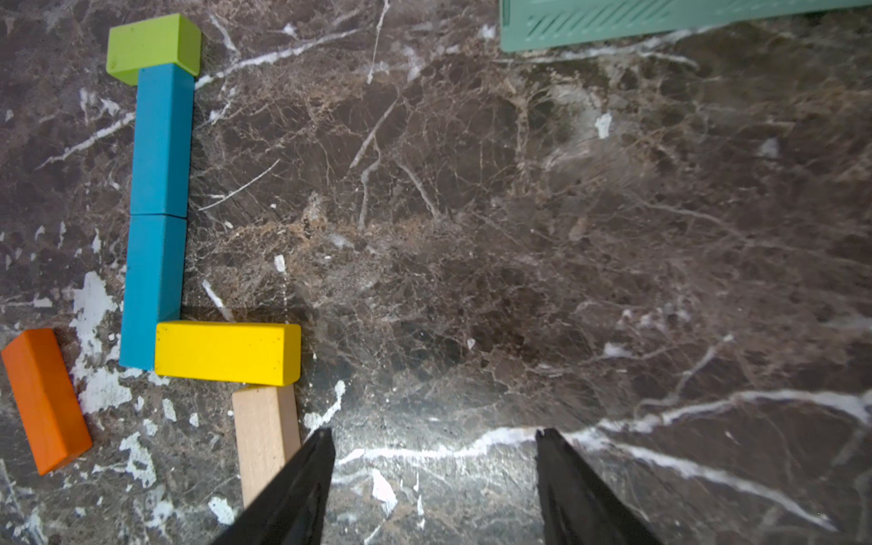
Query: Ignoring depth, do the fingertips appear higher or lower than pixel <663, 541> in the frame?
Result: higher
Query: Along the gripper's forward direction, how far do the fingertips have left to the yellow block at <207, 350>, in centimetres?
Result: 7.5
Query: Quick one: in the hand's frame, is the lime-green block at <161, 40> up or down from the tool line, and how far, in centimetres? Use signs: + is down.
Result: -12.5
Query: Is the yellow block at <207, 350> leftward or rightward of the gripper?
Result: left
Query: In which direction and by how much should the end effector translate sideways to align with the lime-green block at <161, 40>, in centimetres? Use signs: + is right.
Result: -17.3
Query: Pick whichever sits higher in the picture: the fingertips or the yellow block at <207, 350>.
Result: the yellow block at <207, 350>
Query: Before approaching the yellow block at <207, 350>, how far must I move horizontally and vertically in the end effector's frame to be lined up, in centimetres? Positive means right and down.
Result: [-13.1, 2.8]
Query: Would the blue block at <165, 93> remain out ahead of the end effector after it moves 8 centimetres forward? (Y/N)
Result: Y
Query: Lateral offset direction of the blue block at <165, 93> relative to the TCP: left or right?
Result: left
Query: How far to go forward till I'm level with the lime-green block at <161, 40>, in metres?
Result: 0.169
